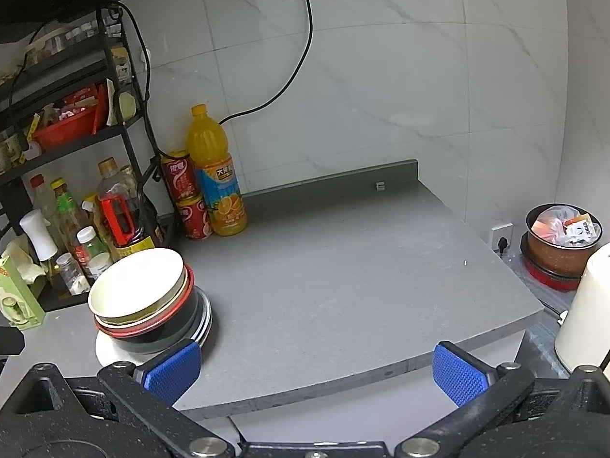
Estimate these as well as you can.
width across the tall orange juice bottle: 7.7 centimeters.
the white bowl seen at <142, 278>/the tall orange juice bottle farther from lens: The tall orange juice bottle.
